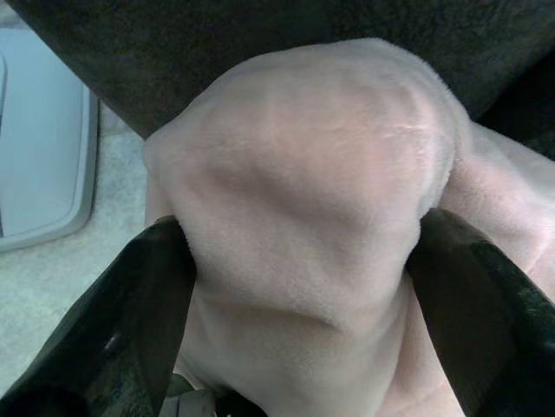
Q1. How far off is the point at (322,208) from the point at (341,62)?
1. 8.9 cm 2. 5.5 cm 3. 3.4 cm
A1. 3.

Q2. For this image, is the camera closer to the point at (75,164) or not, when compared with the point at (277,356)?
1. Yes 2. No
A2. 2.

Q3. Estimate the camera's range to the point at (322,208).
1. 6.9 cm 2. 10.8 cm
A3. 1.

Q4. How far is it from the point at (361,217) over to the point at (300,328)?
1. 1.9 cm 2. 3.0 cm 3. 1.2 cm 4. 4.8 cm
A4. 2.

Q5. Between the point at (277,356) and the point at (408,63), what's the distance?
1. 11.1 cm 2. 7.6 cm 3. 16.3 cm
A5. 2.

